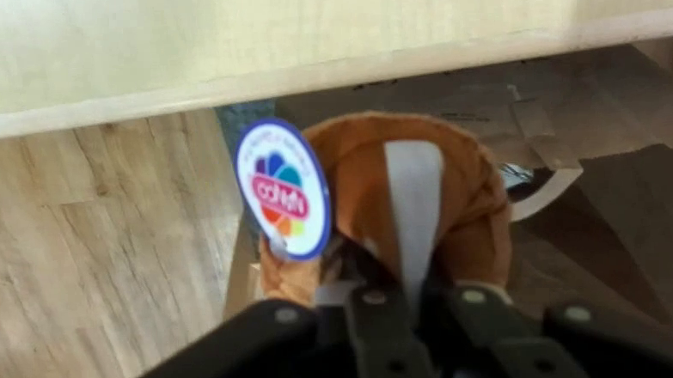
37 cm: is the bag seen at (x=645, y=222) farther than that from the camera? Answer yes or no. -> Yes.
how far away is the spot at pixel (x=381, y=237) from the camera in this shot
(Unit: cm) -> Depth: 14.4 cm.
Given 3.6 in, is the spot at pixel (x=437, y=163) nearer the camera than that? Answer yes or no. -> No.
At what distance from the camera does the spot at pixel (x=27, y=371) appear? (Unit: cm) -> That's 164.5 cm.
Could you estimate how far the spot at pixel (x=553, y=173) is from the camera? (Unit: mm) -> I'd say 363 mm.
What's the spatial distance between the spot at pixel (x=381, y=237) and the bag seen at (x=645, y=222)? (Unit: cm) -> Around 45.7 cm, point to point.
